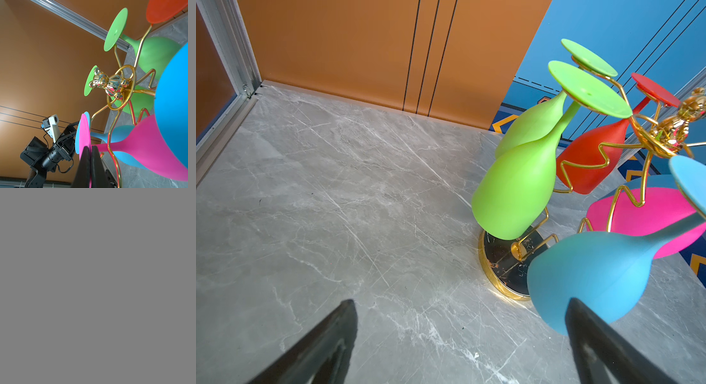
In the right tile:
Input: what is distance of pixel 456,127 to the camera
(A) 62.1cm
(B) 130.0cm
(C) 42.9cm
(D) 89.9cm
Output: (A) 62.1cm
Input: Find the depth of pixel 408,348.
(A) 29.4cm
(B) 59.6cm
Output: (A) 29.4cm
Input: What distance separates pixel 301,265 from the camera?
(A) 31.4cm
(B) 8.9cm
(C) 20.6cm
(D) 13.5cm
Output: (A) 31.4cm
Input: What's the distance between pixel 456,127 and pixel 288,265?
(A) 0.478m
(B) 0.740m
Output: (A) 0.478m
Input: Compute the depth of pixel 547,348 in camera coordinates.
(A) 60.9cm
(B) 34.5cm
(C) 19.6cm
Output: (B) 34.5cm
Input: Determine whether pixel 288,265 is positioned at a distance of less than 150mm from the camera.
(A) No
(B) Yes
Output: (A) No
